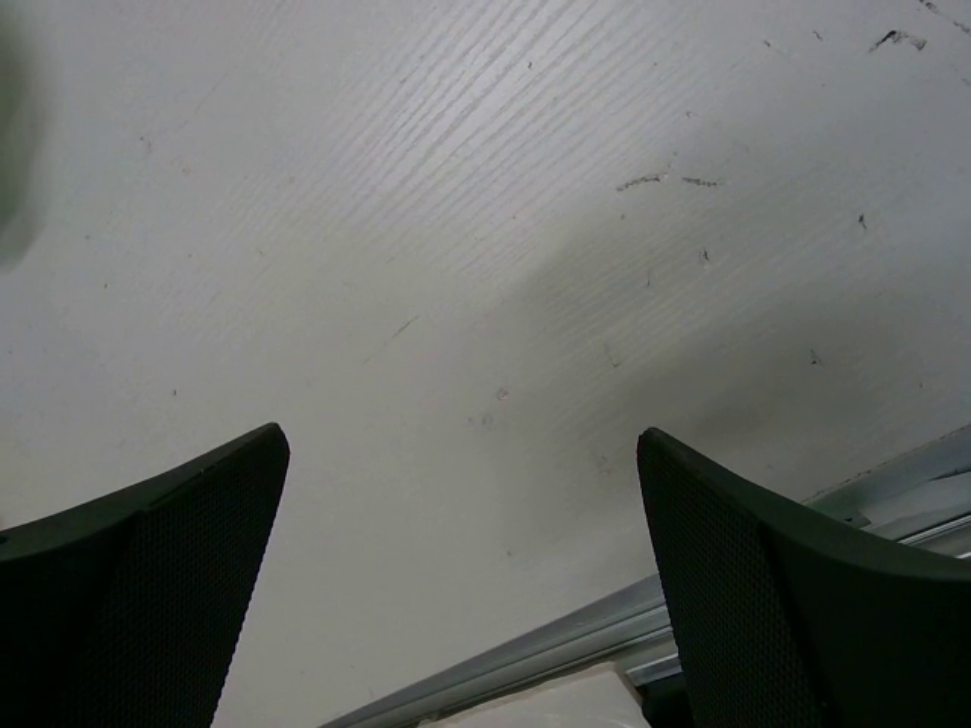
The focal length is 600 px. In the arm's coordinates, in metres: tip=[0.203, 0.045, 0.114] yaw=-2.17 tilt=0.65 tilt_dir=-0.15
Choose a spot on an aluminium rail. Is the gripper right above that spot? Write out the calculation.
Aluminium rail: pixel (606, 637)
Spot straight below the gripper: (551, 340)
Gap right in the picture ≈ 0.031 m
Gap up in the picture ≈ -0.145 m
Picture right, in the arm's axes = (cos(yaw), sin(yaw)) = (cos(-2.17), sin(-2.17)) = (-0.564, -0.826)
Picture up, in the arm's axes = (-sin(yaw), cos(yaw)) = (0.826, -0.564)
Move = gap right · picture right + gap up · picture up = 0.031 · (-0.564, -0.826) + (-0.145) · (0.826, -0.564) = (-0.137, 0.056) m
New position = tip + move = (0.203, 0.045) + (-0.137, 0.056) = (0.066, 0.101) m
Distance to move = √((-0.137)² + 0.056²) = 0.148 m
Lined up (within 0.02 m)? 0.148 ≥ 0.02, so no
